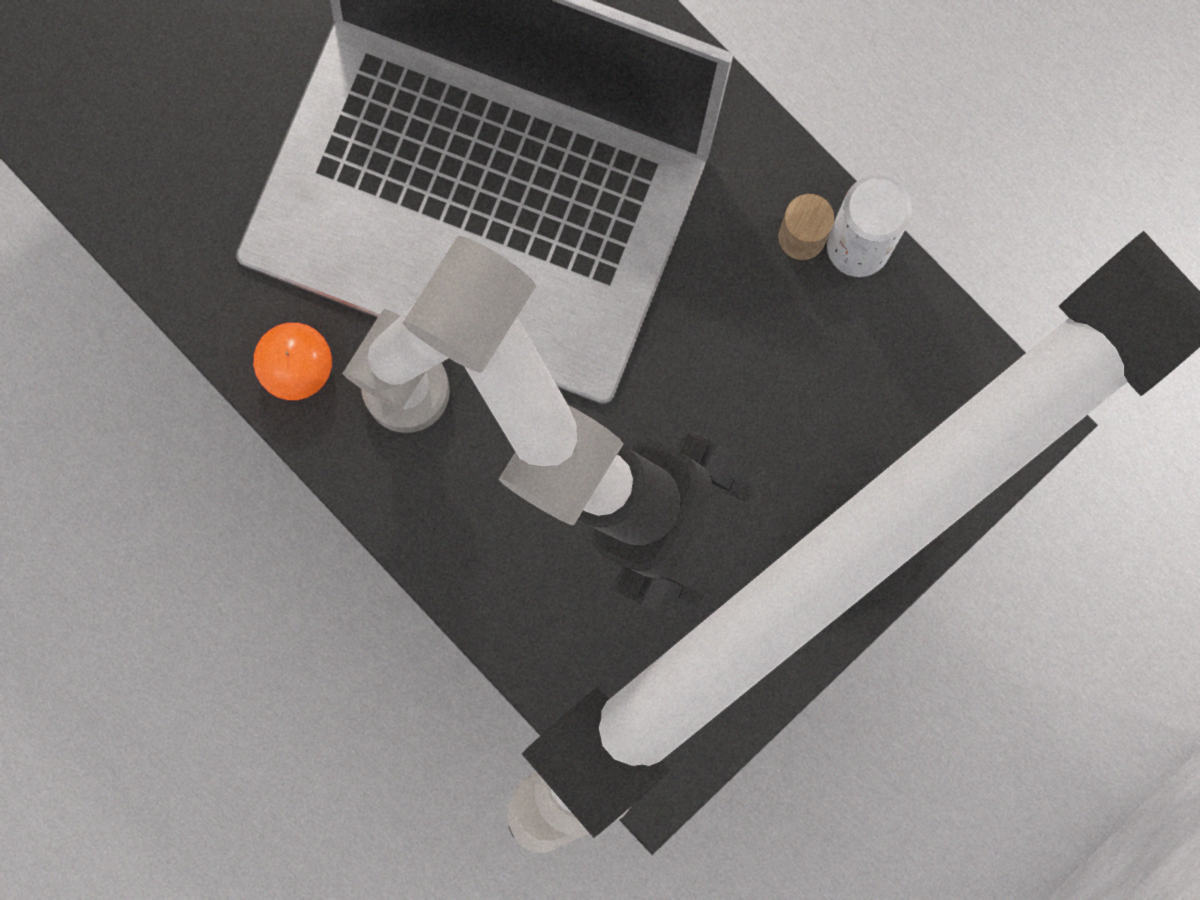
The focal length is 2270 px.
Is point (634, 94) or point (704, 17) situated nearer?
point (634, 94)

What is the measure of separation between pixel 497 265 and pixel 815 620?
0.977ft

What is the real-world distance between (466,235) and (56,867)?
3.123ft

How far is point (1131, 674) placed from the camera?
8.077 ft

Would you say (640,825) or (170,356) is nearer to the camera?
(640,825)

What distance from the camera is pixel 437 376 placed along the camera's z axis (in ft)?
6.047

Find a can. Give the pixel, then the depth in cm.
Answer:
(869, 225), 176.1 cm

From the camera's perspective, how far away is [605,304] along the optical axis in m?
1.876

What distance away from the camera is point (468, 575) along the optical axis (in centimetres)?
185.5

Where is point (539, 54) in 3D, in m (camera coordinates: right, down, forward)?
(-0.048, -0.316, 1.813)

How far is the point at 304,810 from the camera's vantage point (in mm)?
2437

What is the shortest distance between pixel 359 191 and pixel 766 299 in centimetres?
35.0

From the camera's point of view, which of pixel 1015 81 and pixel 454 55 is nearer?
pixel 454 55

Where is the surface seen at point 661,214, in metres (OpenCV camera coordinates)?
(0.051, -0.196, 1.887)

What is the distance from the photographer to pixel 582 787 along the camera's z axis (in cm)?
141.6

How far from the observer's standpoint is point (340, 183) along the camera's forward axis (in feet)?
6.199

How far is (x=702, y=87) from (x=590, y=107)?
149mm

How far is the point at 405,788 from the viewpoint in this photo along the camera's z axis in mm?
2441
